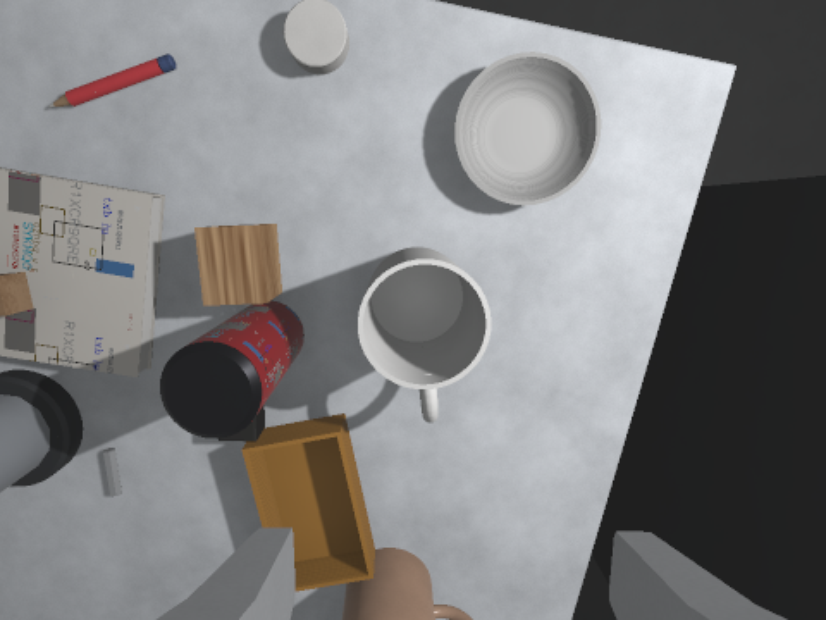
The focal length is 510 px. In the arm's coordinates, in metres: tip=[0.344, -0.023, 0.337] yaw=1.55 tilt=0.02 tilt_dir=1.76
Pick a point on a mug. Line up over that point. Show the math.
Mug: pixel (424, 322)
Going straight down, the gripper lands at: (410, 307)
Gap right in the picture: about 0.010 m
Gap up in the picture: about -0.013 m
Picture right, in the arm's axes = (cos(yaw), sin(yaw)) = (cos(1.55), sin(1.55)) = (0.021, 1.000)
Picture up, in the arm's axes = (-sin(yaw), cos(yaw)) = (-1.000, 0.021)
Move = gap right * picture right + gap up * picture up = 0.010 * (0.021, 1.000) + (-0.013) * (-1.000, 0.021) = (0.013, 0.010) m
Goal = tip + move = (0.344, -0.023) + (0.013, 0.010) = (0.357, -0.013) m
Length of the move = sqrt(0.013^2 + 0.010^2) = 0.016 m
Lined up before moving (within 0.02 m)? 0.016 < 0.02, so yes
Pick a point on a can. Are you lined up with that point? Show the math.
Can: pixel (231, 371)
Going straight down, the gripper lands at: (410, 307)
Gap right in the picture: about -0.095 m
Gap up in the picture: about -0.010 m
Picture right, in the arm's axes = (cos(yaw), sin(yaw)) = (cos(1.55), sin(1.55)) = (0.021, 1.000)
Picture up, in the arm's axes = (-sin(yaw), cos(yaw)) = (-1.000, 0.021)
Move = gap right * picture right + gap up * picture up = -0.095 * (0.021, 1.000) + (-0.010) * (-1.000, 0.021) = (0.008, -0.095) m
Goal = tip + move = (0.344, -0.023) + (0.008, -0.095) = (0.352, -0.118) m
Length of the move = sqrt(0.008^2 + (-0.095)^2) = 0.095 m
Lined up (within 0.02 m)? 0.095 >= 0.02, so no
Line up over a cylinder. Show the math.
Cylinder: pixel (317, 37)
Going straight down, the gripper lands at: (410, 307)
Gap right in the picture: about -0.063 m
Gap up in the picture: about 0.183 m
Picture right, in the arm's axes = (cos(yaw), sin(yaw)) = (cos(1.55), sin(1.55)) = (0.021, 1.000)
Picture up, in the arm's axes = (-sin(yaw), cos(yaw)) = (-1.000, 0.021)
Move = gap right * picture right + gap up * picture up = -0.063 * (0.021, 1.000) + 0.183 * (-1.000, 0.021) = (-0.184, -0.059) m
Goal = tip + move = (0.344, -0.023) + (-0.184, -0.059) = (0.160, -0.082) m
Length of the move = sqrt((-0.184)^2 + (-0.059)^2) = 0.193 m
Lined up before moving (within 0.02 m)? 0.193 >= 0.02, so no
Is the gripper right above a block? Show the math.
Block: pixel (238, 264)
Going straight down, the gripper lands at: (410, 307)
Gap right in the picture: about -0.115 m
Gap up in the picture: about 0.036 m
Picture right, in the arm's axes = (cos(yaw), sin(yaw)) = (cos(1.55), sin(1.55)) = (0.021, 1.000)
Picture up, in the arm's axes = (-sin(yaw), cos(yaw)) = (-1.000, 0.021)
Move = gap right * picture right + gap up * picture up = -0.115 * (0.021, 1.000) + 0.036 * (-1.000, 0.021) = (-0.038, -0.114) m
Goal = tip + move = (0.344, -0.023) + (-0.038, -0.114) = (0.306, -0.137) m
Length of the move = sqrt((-0.038)^2 + (-0.114)^2) = 0.120 m
Lined up (within 0.02 m)? 0.120 >= 0.02, so no
